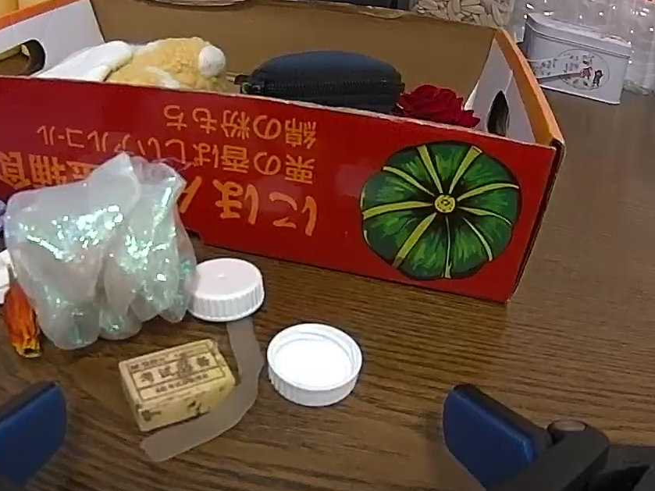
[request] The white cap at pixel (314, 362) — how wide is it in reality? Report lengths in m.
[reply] 0.029 m
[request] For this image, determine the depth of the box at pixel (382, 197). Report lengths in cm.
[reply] 20.7 cm
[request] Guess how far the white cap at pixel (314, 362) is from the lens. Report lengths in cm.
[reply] 18.0 cm
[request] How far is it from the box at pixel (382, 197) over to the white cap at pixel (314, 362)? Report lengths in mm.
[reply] 67 mm
